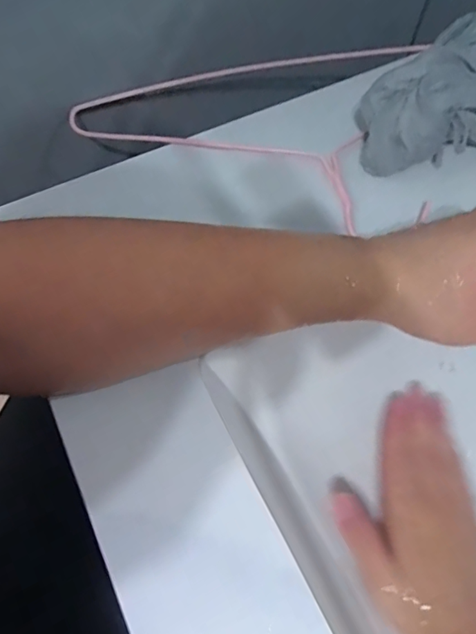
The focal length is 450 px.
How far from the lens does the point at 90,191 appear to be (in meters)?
0.367

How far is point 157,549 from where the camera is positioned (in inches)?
10.00

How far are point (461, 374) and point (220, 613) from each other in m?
0.291

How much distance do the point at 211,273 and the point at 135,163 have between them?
0.586 ft

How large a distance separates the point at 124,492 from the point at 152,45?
0.385 m

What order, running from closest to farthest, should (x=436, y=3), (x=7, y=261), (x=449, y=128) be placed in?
(x=7, y=261) < (x=449, y=128) < (x=436, y=3)

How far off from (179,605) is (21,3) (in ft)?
1.183

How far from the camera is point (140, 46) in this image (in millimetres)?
409

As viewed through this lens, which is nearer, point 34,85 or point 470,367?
point 34,85

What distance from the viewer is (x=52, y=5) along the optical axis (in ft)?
0.965

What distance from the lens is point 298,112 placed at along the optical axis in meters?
0.420

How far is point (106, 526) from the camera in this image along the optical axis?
0.831 ft

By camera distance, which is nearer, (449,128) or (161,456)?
(161,456)

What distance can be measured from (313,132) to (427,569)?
0.376 m

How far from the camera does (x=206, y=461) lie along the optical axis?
0.896 ft

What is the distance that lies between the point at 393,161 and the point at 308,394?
191 millimetres

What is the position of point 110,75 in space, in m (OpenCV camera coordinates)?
(-0.117, -0.222, 0.417)

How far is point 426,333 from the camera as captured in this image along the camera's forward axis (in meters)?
0.265

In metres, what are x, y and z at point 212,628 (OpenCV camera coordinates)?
(-0.014, 0.164, 0.240)

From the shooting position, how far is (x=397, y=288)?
25.9cm

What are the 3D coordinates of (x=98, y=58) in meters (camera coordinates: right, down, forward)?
(-0.119, -0.220, 0.386)

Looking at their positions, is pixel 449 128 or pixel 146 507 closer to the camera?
pixel 146 507

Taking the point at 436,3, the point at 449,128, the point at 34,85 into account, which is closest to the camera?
the point at 449,128
